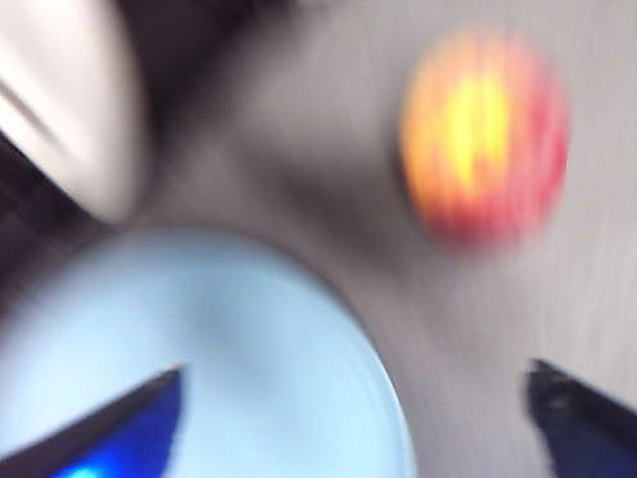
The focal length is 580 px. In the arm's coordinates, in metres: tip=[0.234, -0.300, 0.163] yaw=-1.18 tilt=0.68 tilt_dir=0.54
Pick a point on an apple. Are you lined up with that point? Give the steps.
Apple: pixel (484, 134)
Spot straight below the gripper: (399, 419)
Offset right in the image: about 0.041 m
Offset up in the image: about 0.105 m
Image right, in the arm's axes = (cos(yaw), sin(yaw)) = (cos(-1.18), sin(-1.18)) = (0.381, -0.925)
Image up, in the arm's axes = (-sin(yaw), cos(yaw)) = (0.925, 0.381)
Move = offset right * image right + offset up * image up = 0.041 * (0.381, -0.925) + 0.105 * (0.925, 0.381) = (0.113, 0.002) m
Goal = tip + move = (0.234, -0.300) + (0.113, 0.002) = (0.347, -0.298) m
Length of the move = sqrt(0.113^2 + 0.002^2) = 0.113 m
Lined up (within 0.02 m)? 0.113 >= 0.02, so no
